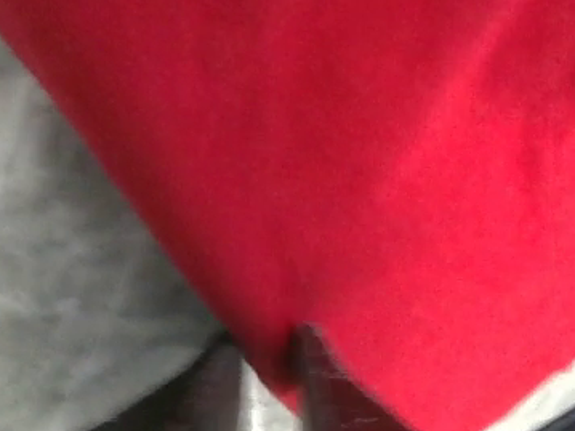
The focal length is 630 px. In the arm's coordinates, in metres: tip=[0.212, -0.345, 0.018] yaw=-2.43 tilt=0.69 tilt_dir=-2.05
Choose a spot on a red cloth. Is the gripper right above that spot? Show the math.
Red cloth: pixel (393, 112)
Going straight down, the gripper lands at: (269, 334)
Gap right in the picture ≈ 0.032 m
Gap up in the picture ≈ 0.049 m
Picture right, in the arm's axes = (cos(yaw), sin(yaw)) = (cos(-2.43), sin(-2.43)) = (-0.757, -0.653)
Picture up, in the arm's axes = (-sin(yaw), cos(yaw)) = (0.653, -0.757)
Move = gap right * picture right + gap up * picture up = 0.032 * (-0.757, -0.653) + 0.049 * (0.653, -0.757) = (0.008, -0.058) m
Target = tip + move = (0.212, -0.345) + (0.008, -0.058) = (0.220, -0.403) m
Length of the move = sqrt(0.008^2 + (-0.058)^2) = 0.059 m
Lined up (within 0.02 m)? 0.059 >= 0.02, so no
